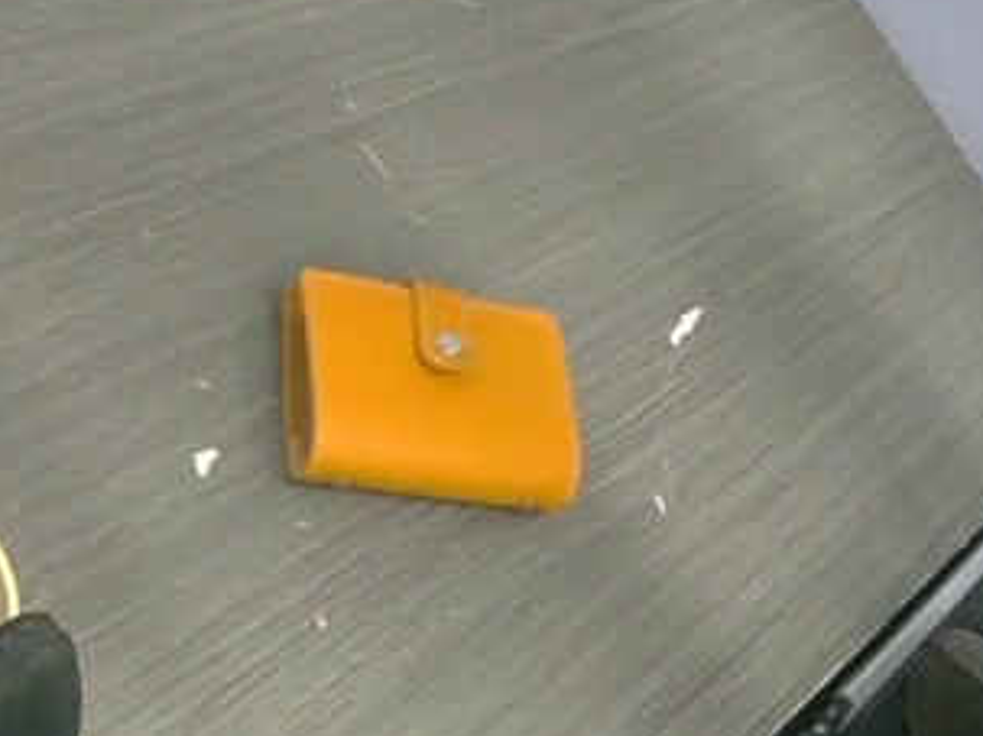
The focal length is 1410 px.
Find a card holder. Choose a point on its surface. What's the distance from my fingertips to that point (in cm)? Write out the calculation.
Where the fingertips would meet: pixel (489, 648), depth ≈ 14.9 cm
Card holder: pixel (429, 413), depth ≈ 47.0 cm
Ahead = object depth − fingertip depth = 47.0 − 14.9 = 32.1 cm
Right of the fingertips ≈ -2.5 cm
Down from the fingertips ≈ -4.0 cm
Distance = √(ahead² + right² + down²) = √(32.1² + (-2.5)² + (-4.0)²) = 32.4 cm
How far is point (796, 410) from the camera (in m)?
0.61
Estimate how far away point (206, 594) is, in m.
0.43
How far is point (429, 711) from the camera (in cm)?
45.4
